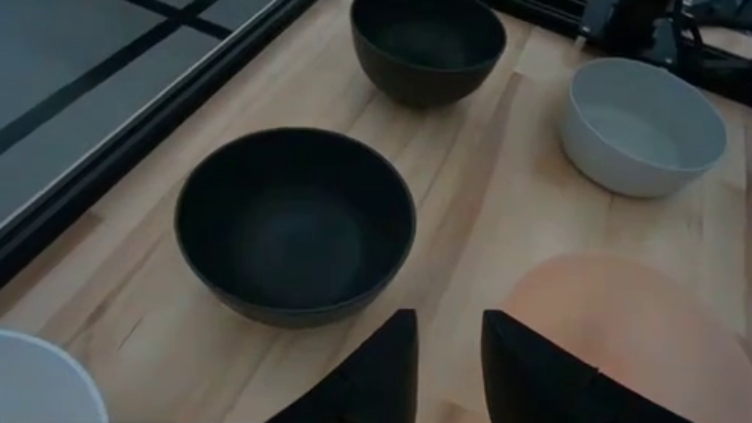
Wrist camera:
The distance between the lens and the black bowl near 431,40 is 527 mm.
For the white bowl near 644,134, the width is 157 mm.
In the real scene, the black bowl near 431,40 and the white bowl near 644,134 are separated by 258 mm, point to point.
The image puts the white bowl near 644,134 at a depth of 547 mm.
